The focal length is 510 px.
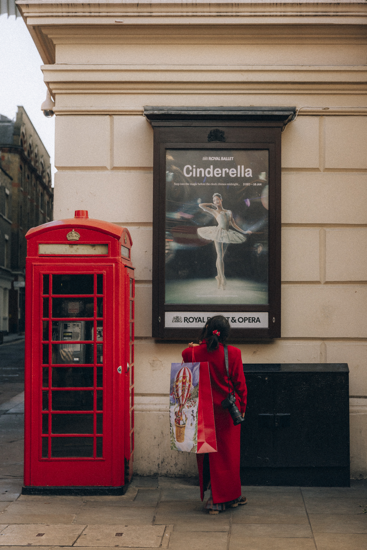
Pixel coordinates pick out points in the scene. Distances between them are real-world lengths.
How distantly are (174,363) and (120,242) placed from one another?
125 cm

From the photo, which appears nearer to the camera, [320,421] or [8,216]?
[320,421]

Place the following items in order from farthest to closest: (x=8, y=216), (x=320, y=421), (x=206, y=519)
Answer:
(x=8, y=216) > (x=320, y=421) > (x=206, y=519)

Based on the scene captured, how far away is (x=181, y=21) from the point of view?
569 cm

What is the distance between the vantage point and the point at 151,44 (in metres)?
5.87

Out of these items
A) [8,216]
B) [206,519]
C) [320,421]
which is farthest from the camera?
[8,216]

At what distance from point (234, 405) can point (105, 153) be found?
10.5ft

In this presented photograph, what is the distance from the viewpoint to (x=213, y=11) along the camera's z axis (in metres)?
5.68

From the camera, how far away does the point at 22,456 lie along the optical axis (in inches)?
254

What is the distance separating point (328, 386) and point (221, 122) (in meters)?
3.05

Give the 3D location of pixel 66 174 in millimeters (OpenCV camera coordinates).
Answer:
(-1327, -1140, 5828)

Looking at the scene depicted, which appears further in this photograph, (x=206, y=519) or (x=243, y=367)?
(x=243, y=367)

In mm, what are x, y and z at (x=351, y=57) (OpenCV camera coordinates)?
(1907, -2477, 5852)

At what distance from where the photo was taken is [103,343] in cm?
484

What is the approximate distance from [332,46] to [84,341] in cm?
429

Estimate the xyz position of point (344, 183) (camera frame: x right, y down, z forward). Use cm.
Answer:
(181, -103, 579)

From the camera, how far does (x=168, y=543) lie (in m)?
3.88

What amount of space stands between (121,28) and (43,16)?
34.7 inches

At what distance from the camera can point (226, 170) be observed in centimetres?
571

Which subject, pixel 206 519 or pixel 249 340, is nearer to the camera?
pixel 206 519

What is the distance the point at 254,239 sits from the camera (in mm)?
5680

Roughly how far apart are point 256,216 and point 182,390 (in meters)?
2.22

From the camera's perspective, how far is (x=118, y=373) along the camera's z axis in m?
4.84
